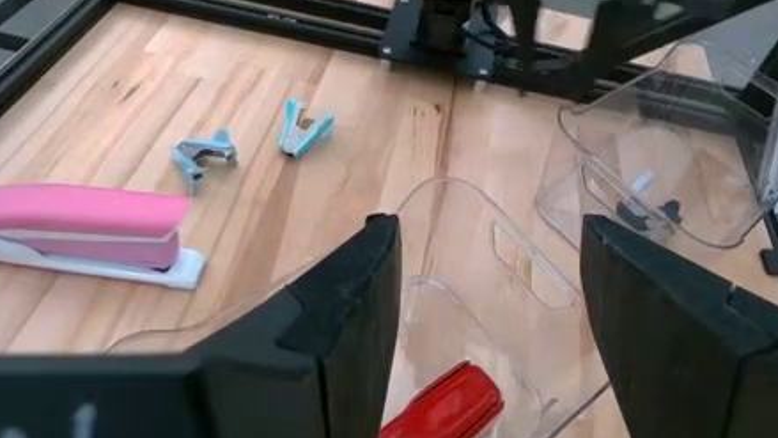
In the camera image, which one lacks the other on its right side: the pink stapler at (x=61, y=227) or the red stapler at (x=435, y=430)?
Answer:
The red stapler.
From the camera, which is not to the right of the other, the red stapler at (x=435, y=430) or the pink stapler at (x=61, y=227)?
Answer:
The pink stapler.
